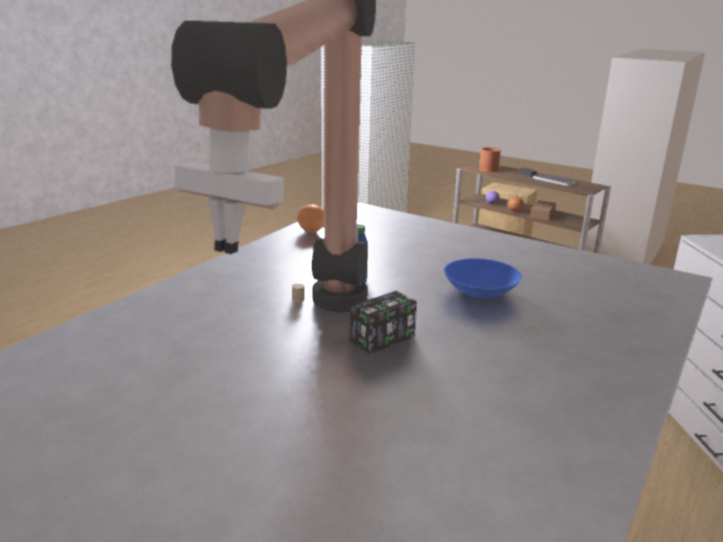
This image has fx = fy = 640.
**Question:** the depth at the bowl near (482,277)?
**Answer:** Approximately 152 centimeters

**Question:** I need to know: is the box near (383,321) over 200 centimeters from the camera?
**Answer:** No

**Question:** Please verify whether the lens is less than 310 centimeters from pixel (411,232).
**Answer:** Yes

